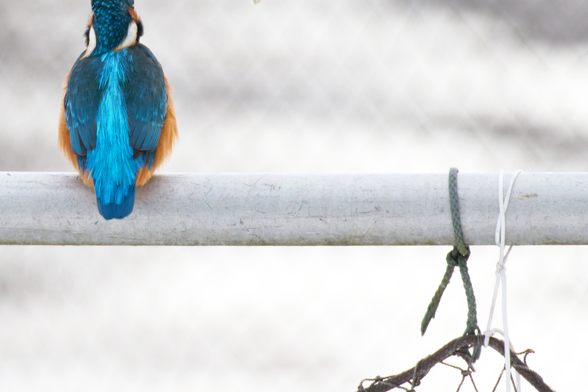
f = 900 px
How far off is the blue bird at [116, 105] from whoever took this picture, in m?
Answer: 0.51 metres
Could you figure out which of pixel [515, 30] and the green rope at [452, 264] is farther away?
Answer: pixel [515, 30]
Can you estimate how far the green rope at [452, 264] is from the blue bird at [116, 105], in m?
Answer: 0.20 metres
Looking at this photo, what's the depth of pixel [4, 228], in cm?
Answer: 49 centimetres
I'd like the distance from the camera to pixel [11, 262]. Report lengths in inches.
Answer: 29 inches
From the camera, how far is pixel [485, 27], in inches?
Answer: 28 inches
